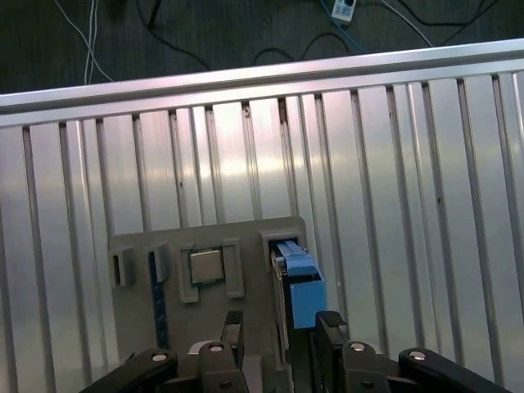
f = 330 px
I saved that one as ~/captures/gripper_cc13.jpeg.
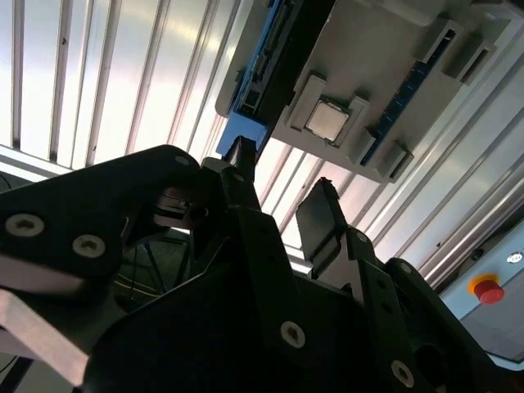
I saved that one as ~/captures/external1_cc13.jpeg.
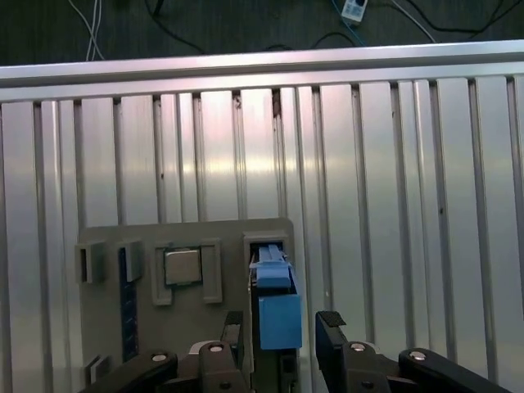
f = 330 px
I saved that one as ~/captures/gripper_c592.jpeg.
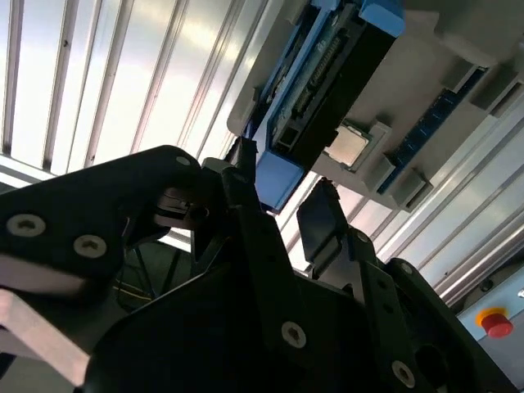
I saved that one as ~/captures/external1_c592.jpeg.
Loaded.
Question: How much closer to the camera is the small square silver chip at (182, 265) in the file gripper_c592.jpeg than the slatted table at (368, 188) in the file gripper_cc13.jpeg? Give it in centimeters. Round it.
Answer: 5

